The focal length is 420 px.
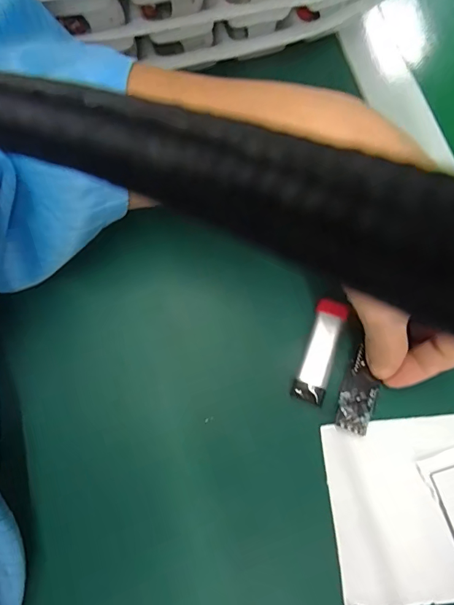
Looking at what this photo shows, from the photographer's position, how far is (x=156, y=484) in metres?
0.268

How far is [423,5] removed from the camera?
42.8cm

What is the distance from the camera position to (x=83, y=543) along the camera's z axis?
249mm

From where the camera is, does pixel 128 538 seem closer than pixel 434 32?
Yes

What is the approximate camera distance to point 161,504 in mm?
265

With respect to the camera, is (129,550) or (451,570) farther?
(129,550)

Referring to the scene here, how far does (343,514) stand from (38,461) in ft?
0.580

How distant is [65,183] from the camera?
0.185 m

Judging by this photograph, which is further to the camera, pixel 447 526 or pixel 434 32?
pixel 434 32

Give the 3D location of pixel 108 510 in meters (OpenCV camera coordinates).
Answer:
(-0.073, 0.129, 0.259)

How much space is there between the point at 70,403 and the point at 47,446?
2.8 cm

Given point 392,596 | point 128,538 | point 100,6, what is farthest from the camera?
point 128,538

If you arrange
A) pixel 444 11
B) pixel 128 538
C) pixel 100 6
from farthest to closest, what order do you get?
pixel 444 11
pixel 128 538
pixel 100 6

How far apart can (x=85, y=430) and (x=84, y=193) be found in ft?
0.493

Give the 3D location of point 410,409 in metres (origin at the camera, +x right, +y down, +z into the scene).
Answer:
(0.095, 0.055, 0.217)

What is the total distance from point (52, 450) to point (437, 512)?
0.703ft

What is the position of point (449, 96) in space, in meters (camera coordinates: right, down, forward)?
(0.266, -0.247, 0.502)

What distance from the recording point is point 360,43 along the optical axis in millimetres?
310

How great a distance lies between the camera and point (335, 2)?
26.6 cm

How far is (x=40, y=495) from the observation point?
25.1 centimetres

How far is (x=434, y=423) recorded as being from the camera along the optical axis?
21.4 cm

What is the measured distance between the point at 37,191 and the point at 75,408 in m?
0.136

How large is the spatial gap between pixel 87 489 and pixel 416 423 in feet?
0.641
